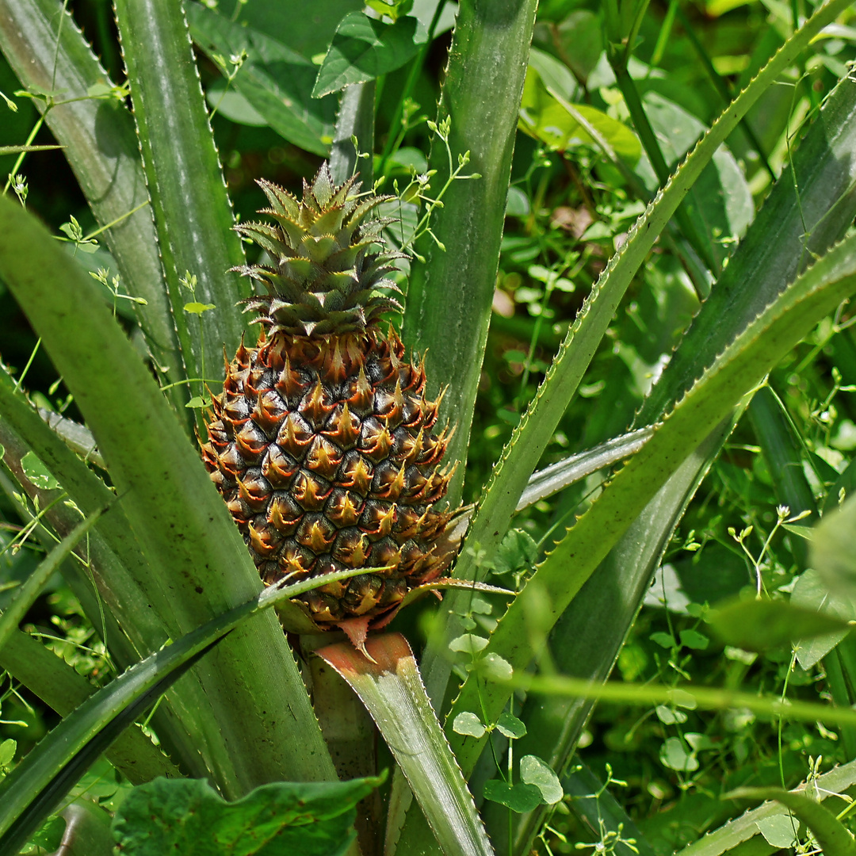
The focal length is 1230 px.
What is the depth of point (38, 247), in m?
0.443
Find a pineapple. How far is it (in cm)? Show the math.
Position in the image: (332, 414)
Edge pixels: (305, 181), (363, 633)
Size in pixels = √((363 − 305)² + (633 − 181)²) = 456 px
Physical size ≈ 24.1 cm
Distance = focal length × physical size ÷ size in pixels = 1230 × 24.1 ÷ 456 = 65.0 cm
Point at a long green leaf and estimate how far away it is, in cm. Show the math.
Position in the image: (601, 628)
Edge pixels: (495, 841), (735, 416)
Size in pixels = √((735 − 495)² + (841 − 416)²) = 488 px
Physical size ≈ 27.2 cm
Distance = focal length × physical size ÷ size in pixels = 1230 × 27.2 ÷ 488 = 68.6 cm
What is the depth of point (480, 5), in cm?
71.2
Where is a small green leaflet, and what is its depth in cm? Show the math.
Position in the image: (366, 51)
Edge pixels: (312, 89), (418, 24)
Size in pixels = √((418 − 312)² + (89 − 24)²) = 124 px
Physical size ≈ 7.7 cm
Distance = focal length × physical size ÷ size in pixels = 1230 × 7.7 ÷ 124 = 76.4 cm
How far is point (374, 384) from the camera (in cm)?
66.0
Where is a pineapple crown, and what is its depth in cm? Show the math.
Position in the image: (321, 258)
Edge pixels: (321, 166), (326, 334)
Size in pixels = √((326 − 321)² + (334 − 166)²) = 168 px
Physical size ≈ 8.9 cm
Distance = focal length × physical size ÷ size in pixels = 1230 × 8.9 ÷ 168 = 65.2 cm
